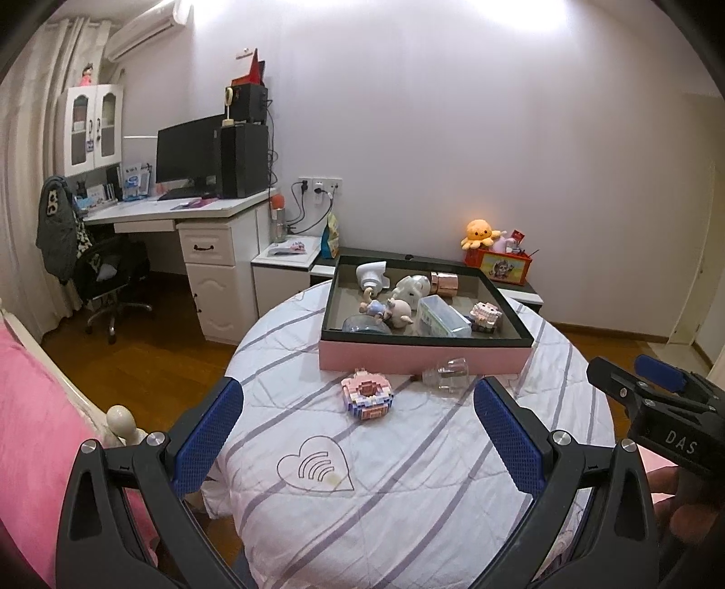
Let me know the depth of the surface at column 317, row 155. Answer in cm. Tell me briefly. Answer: Around 135.6 cm.
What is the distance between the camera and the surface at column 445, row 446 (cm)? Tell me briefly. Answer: 24.4 cm or so.
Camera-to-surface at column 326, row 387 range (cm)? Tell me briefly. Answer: It's about 30.7 cm away.
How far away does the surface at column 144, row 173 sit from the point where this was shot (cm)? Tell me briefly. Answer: It's about 144.3 cm away.
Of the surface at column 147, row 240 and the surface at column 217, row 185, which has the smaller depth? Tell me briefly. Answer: That would be the surface at column 217, row 185.
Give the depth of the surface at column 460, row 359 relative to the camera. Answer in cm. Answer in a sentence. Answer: The camera is 30.5 cm from the surface at column 460, row 359.
